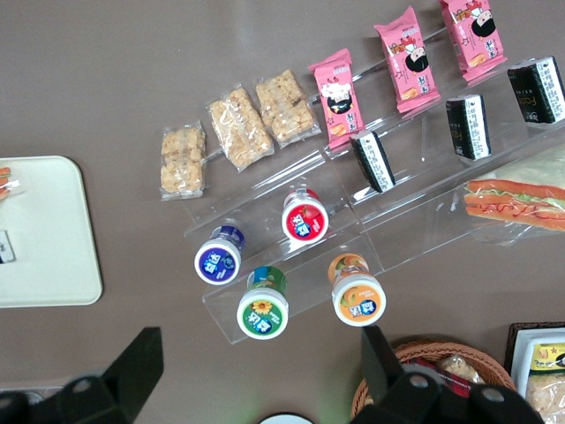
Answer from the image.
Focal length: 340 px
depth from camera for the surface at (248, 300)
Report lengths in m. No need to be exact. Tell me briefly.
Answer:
That's 0.36 m.
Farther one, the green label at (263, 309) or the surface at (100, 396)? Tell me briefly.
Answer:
That's the green label at (263, 309).
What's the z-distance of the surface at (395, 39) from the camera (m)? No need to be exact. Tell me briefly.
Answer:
The camera is 0.45 m from the surface at (395, 39).
